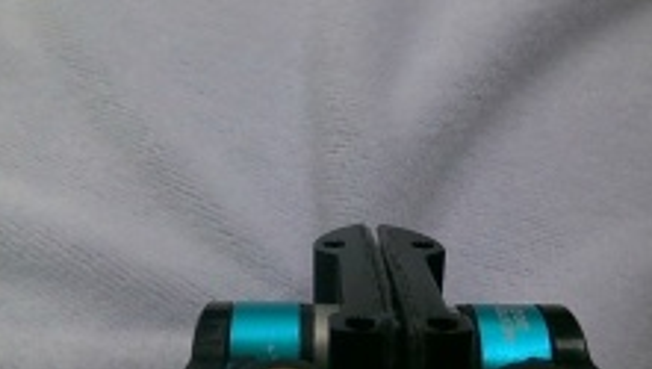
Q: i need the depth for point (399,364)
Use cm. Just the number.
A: 7.9
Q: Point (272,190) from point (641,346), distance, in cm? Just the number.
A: 6.8
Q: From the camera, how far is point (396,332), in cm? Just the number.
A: 8.1
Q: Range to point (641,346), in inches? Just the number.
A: 4.1
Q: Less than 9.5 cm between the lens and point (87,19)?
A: Nope.
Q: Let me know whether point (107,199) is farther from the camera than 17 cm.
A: Nope.
